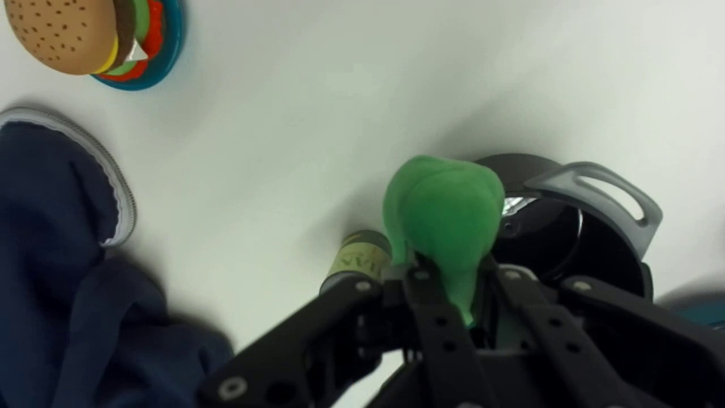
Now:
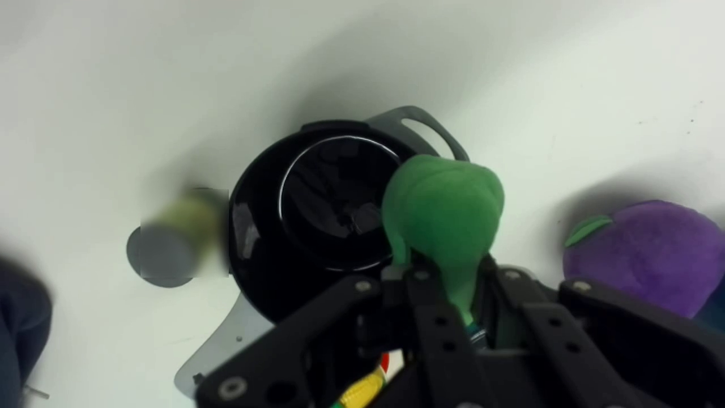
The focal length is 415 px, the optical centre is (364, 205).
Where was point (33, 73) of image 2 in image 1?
[208, 151]
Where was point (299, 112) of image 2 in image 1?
[451, 145]
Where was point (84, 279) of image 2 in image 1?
[258, 326]
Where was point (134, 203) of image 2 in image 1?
[300, 253]
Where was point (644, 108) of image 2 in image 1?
out of view
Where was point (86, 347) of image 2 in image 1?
hidden
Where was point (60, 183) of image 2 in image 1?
[235, 243]
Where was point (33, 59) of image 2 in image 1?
[208, 140]
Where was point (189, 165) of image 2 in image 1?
[348, 211]
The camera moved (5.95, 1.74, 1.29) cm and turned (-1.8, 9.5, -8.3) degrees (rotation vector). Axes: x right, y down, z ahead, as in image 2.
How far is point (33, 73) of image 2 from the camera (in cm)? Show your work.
In image 1: (208, 151)
Lens distortion: small
Without the rotation = (208, 151) rotated by (1.8, -9.5, 8.3) degrees = (134, 104)
Disparity in x = 134 - 33 = 101 px
Pixels from centre = 134 - 364 = -230 px
Depth = (focal length * move right - pixels from centre * move ahead) / disparity = (415 * 5.95 - (-230) * 1.29) / 101 = (2469.25 - (-296.7)) / 101 = 2765.95 / 101 = 27.4 cm
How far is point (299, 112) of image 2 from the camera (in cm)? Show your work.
In image 1: (451, 145)
Lens distortion: small
Without the rotation = (451, 145) rotated by (1.8, -9.5, 8.3) degrees = (390, 141)
Disparity in x = 390 - 299 = 91 px
Pixels from centre = 390 - 364 = 26 px
Depth = (focal length * move right - pixels from centre * move ahead) / disparity = (415 * 5.95 - 26 * 1.29) / 91 = (2469.25 - 33.54) / 91 = 2435.71 / 91 = 26.8 cm
